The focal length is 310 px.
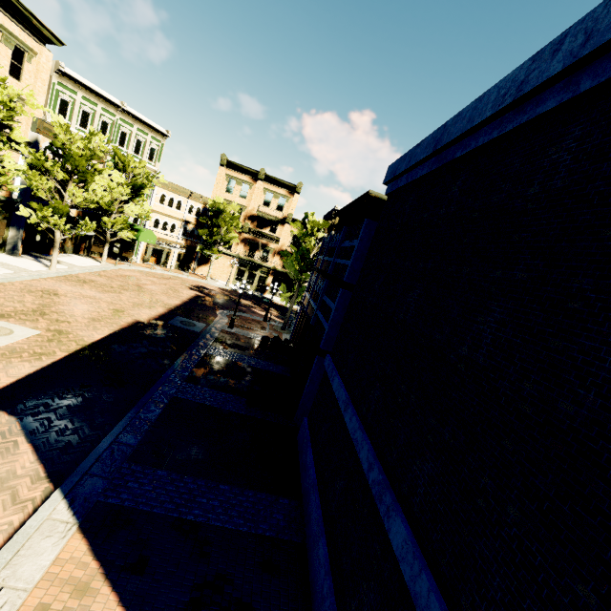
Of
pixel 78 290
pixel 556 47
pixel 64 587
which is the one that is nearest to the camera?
pixel 556 47

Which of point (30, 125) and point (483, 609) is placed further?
point (30, 125)

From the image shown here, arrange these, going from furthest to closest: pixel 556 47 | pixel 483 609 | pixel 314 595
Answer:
1. pixel 314 595
2. pixel 556 47
3. pixel 483 609

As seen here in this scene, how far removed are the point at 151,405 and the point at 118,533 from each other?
15.7ft

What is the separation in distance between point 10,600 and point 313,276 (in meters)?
19.2

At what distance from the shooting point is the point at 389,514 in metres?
4.70

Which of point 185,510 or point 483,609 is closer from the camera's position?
point 483,609

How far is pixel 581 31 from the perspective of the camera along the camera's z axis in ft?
12.1

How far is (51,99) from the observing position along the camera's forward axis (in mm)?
23578

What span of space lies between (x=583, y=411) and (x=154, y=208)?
38753 millimetres

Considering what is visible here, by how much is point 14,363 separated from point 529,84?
15754mm

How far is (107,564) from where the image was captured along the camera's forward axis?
578cm

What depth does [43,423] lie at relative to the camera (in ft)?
28.3

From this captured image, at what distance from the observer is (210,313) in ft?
81.7

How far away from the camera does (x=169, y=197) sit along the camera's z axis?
114 feet

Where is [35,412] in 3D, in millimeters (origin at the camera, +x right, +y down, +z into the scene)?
(-7863, 3131, 8906)

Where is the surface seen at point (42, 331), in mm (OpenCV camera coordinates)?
(-11576, 1155, 13445)

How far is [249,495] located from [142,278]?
26.1 metres

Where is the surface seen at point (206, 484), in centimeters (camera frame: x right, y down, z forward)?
(-267, 484, 827)

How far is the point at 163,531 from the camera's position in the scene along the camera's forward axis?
265 inches

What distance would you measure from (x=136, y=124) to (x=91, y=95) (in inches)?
169

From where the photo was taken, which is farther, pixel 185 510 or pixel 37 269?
pixel 37 269

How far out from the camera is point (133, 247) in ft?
111
